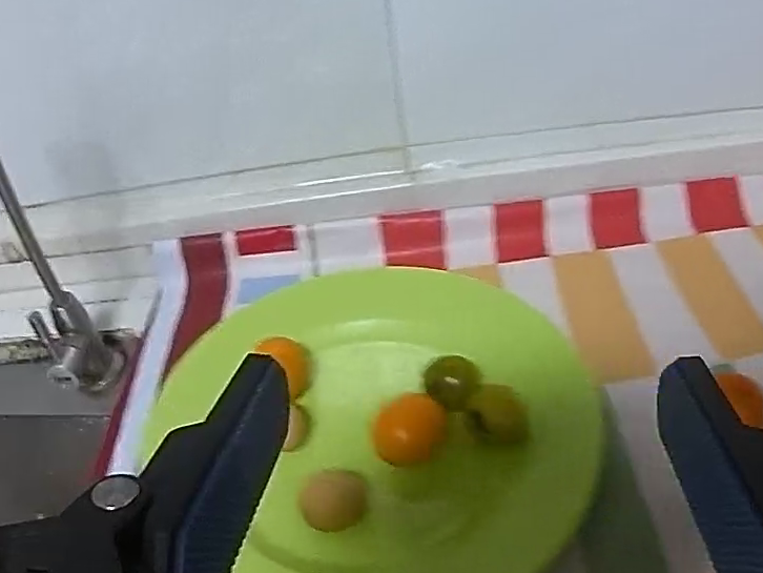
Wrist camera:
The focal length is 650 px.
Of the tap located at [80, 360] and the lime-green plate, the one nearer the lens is the lime-green plate.
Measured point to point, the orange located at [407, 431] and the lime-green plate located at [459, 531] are two inches apart.
